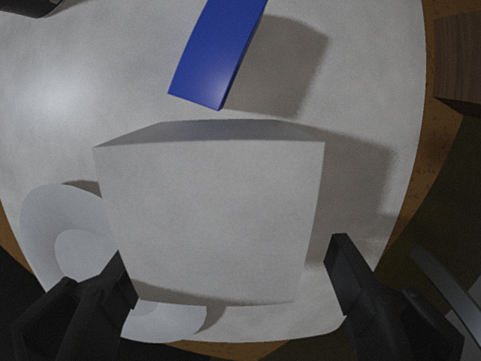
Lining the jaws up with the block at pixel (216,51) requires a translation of one centimetre to the left and nine centimetres up.
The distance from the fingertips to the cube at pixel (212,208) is five centimetres.
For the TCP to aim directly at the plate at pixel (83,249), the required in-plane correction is thirteen centimetres to the left and three centimetres down.
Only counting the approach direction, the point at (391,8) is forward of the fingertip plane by four centimetres.
